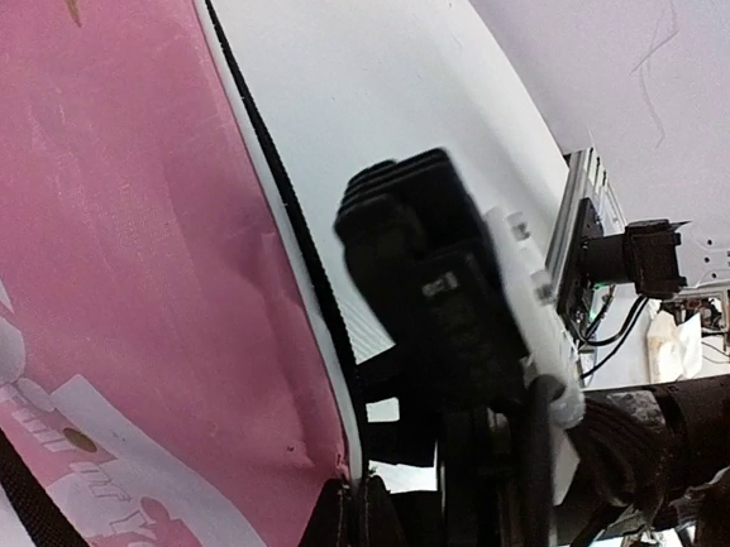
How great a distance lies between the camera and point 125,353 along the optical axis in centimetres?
18.3

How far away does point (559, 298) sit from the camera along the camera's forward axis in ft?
1.501

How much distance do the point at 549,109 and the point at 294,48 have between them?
424mm

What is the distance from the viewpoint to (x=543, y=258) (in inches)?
18.43

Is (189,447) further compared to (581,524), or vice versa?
(189,447)

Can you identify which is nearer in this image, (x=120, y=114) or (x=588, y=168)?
(x=120, y=114)

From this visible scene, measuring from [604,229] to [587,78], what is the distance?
0.217 meters

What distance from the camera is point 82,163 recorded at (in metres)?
0.178

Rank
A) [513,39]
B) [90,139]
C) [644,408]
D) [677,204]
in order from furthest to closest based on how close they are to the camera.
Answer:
[677,204] > [513,39] > [90,139] > [644,408]

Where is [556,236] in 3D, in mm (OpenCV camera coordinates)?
(237, -45, 498)

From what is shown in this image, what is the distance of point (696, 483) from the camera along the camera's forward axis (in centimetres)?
10.3

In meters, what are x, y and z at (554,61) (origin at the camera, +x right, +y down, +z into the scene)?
(0.253, -0.281, 0.487)

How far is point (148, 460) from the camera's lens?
0.181m

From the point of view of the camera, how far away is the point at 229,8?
0.239 meters

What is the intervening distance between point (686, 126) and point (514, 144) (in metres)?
0.285

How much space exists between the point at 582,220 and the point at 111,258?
52.5 centimetres

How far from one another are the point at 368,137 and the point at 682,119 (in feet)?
1.551

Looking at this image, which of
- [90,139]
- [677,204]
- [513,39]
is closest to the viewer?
[90,139]

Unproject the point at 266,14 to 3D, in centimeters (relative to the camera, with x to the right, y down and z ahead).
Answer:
(-6.8, -18.1, 25.8)

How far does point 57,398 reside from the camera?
0.160m

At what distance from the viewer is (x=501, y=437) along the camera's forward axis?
0.116m

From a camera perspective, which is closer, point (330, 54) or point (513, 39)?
point (330, 54)

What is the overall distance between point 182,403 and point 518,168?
410mm
